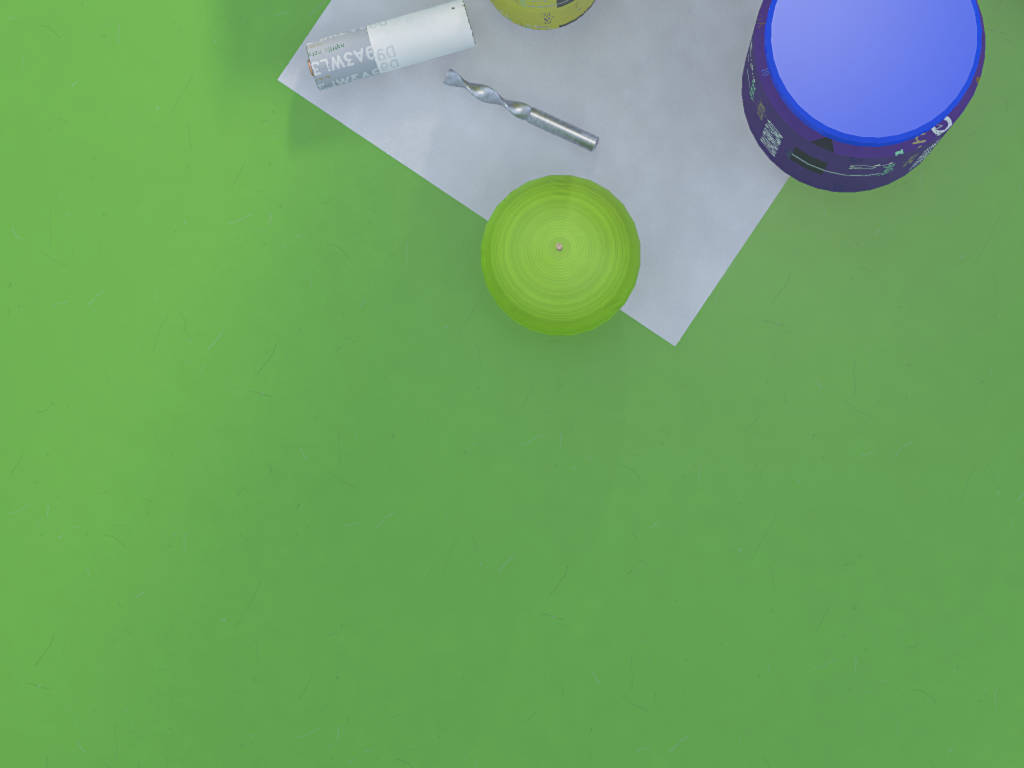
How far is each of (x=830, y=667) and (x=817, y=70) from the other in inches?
10.83

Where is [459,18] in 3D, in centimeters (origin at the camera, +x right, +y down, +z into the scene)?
(-2.2, -15.5, 130.6)

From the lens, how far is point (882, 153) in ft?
3.91

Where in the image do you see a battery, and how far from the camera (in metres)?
(390, 45), 1.306 metres

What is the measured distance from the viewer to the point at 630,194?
4.332 ft

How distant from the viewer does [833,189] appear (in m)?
1.30

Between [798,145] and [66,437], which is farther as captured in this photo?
[66,437]

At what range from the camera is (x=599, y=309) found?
50.03 inches

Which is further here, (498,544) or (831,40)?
(498,544)

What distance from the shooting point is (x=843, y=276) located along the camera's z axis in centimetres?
131.6

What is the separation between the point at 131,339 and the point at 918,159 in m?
0.34

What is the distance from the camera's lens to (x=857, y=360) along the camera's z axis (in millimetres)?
1314

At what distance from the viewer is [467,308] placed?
1.32 meters

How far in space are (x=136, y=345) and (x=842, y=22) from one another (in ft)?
1.14

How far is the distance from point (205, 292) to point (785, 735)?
31.2cm

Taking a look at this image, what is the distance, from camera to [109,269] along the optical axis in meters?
1.33

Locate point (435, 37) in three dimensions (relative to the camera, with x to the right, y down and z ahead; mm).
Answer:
(-32, -147, 1306)

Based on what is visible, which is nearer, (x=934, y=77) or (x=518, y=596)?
(x=934, y=77)
